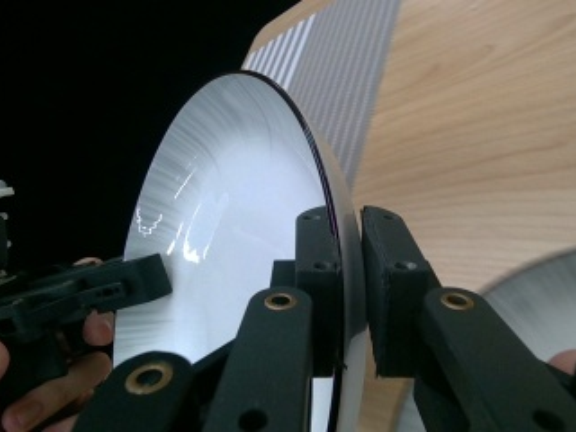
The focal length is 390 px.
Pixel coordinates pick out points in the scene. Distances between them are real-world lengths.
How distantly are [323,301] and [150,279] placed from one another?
146 mm

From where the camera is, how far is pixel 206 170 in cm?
18.7

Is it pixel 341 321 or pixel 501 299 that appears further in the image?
pixel 501 299

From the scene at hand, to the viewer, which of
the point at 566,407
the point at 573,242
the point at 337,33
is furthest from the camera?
the point at 337,33

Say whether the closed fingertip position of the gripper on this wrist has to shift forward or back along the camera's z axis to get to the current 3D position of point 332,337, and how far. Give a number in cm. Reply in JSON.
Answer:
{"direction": "back", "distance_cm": 3.7}

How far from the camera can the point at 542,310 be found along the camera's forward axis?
0.472 ft

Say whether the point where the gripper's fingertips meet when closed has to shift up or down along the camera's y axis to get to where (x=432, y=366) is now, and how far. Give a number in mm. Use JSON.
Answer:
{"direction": "down", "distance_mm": 20}

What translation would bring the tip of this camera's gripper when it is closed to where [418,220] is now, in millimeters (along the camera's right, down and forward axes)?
(68, -4, 136)

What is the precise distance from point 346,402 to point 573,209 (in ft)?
0.553

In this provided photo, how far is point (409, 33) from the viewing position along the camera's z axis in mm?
346

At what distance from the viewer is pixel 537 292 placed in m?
0.143

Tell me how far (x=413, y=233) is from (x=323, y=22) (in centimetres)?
35.4

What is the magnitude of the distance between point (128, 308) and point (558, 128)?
25.6 centimetres

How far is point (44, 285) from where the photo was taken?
23.4cm

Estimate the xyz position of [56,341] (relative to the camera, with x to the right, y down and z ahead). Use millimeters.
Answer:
(-112, 61, 197)

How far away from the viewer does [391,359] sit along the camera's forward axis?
74 millimetres

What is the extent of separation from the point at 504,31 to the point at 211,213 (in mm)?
241

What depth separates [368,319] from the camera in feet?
0.273

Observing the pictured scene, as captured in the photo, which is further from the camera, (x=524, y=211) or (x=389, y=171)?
(x=389, y=171)

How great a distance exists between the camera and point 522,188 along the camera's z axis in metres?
0.205

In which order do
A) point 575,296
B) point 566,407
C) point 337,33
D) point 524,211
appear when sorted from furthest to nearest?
1. point 337,33
2. point 524,211
3. point 575,296
4. point 566,407

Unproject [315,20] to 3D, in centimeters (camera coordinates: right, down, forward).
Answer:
(3.7, -25.5, 50.7)

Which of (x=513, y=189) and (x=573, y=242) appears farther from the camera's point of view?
(x=513, y=189)

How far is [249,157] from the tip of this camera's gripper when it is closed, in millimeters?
71

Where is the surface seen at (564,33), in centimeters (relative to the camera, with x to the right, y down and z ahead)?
(17.0, -11.3, 22.8)

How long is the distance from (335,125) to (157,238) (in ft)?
0.716

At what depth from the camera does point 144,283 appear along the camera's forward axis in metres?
0.201
